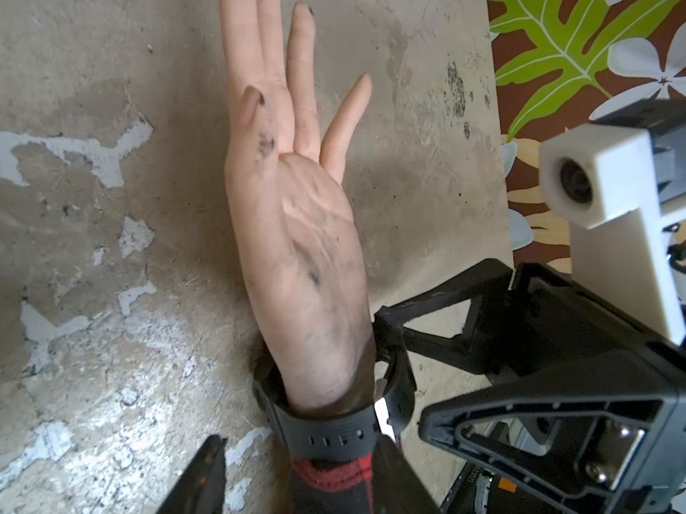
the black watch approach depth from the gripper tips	0.04 m.
